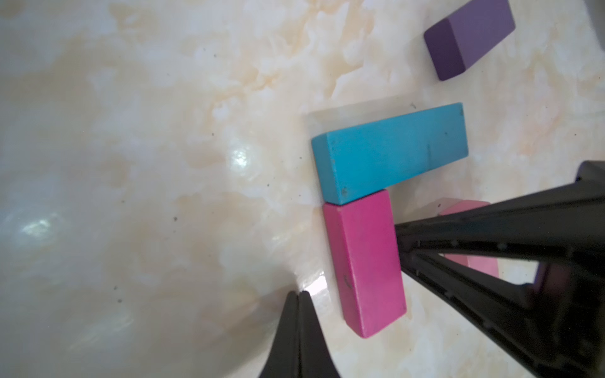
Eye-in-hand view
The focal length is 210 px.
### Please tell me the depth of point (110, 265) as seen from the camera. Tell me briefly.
Maybe 2.8 inches.

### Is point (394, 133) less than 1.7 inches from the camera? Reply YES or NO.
NO

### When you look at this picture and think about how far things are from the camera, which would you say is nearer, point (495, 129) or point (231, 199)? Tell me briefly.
Point (231, 199) is closer.

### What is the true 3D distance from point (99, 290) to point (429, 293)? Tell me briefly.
6.5 inches or so.

